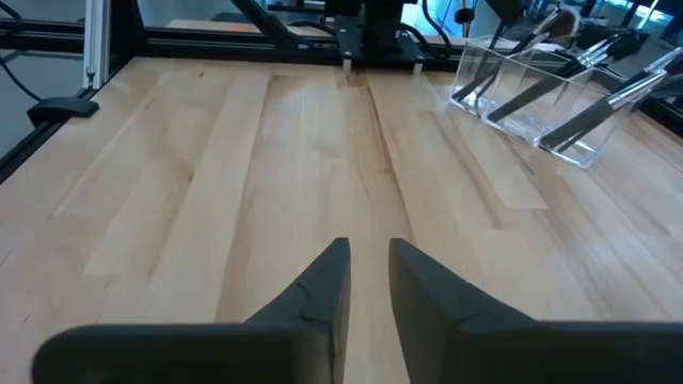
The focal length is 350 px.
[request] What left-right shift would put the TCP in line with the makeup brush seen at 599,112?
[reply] 0.235m right
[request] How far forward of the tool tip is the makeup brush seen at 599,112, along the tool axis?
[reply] 0.235m
